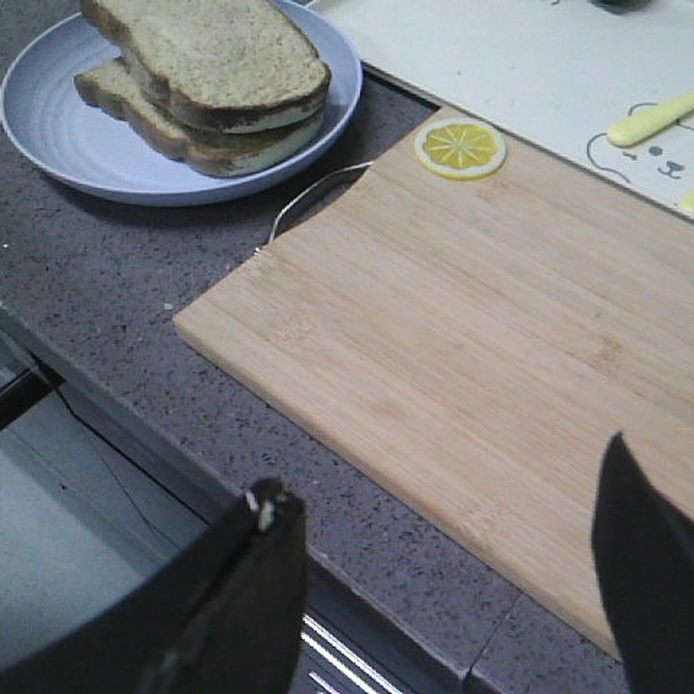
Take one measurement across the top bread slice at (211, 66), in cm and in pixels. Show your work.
Real span: about 11.7 cm
Endpoints: (129, 66), (327, 66)
Span in the image = 327 - 129 = 198 px
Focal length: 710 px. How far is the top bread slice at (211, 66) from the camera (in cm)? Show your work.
Distance from the camera = focal length * real span / span in the image = 710 * 11.7 / 198 = 42.0 cm
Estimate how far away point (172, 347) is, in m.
0.373
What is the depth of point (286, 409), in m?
0.344
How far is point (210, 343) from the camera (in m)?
0.356
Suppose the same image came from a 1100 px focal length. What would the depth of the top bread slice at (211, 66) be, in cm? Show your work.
Distance from the camera = focal length * real span / span in the image = 1100 * 11.7 / 198 = 65.0 cm
